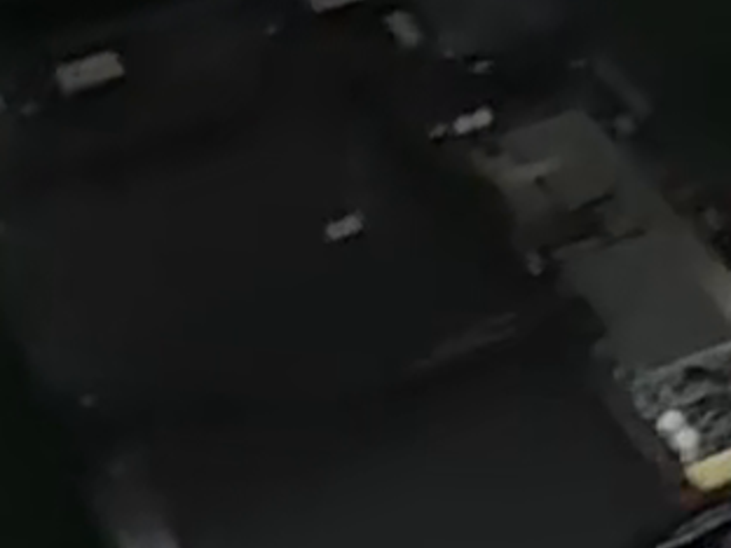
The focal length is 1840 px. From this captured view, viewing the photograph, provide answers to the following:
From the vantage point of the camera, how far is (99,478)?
36.8 centimetres

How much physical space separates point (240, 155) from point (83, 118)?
1.64 inches

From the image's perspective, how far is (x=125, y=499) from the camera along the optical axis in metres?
0.360

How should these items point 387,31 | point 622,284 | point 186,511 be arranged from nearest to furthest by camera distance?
point 186,511, point 622,284, point 387,31

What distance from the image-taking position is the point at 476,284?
1.321 ft

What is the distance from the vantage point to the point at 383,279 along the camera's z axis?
16.01 inches

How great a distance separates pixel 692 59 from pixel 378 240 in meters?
0.093

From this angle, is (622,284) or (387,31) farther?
(387,31)

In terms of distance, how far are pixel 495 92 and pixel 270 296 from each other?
83 mm

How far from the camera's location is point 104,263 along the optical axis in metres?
0.412

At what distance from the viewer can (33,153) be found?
0.440m

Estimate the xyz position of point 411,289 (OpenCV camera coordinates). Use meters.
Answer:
(0.010, 0.003, 0.404)

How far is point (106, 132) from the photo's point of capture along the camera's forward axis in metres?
0.445

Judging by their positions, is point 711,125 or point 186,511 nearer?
point 186,511

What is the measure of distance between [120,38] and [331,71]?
0.055 m

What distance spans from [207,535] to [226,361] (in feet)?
0.161

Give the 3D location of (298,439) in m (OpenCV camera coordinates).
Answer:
(-0.014, 0.034, 0.374)

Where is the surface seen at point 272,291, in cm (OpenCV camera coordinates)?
(-2.0, 0.4, 40.5)

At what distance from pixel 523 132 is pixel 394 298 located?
59mm

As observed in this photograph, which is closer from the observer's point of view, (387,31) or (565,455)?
(565,455)

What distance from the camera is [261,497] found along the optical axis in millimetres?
360

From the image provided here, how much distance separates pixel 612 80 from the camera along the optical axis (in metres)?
0.446

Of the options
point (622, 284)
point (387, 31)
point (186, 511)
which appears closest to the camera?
point (186, 511)
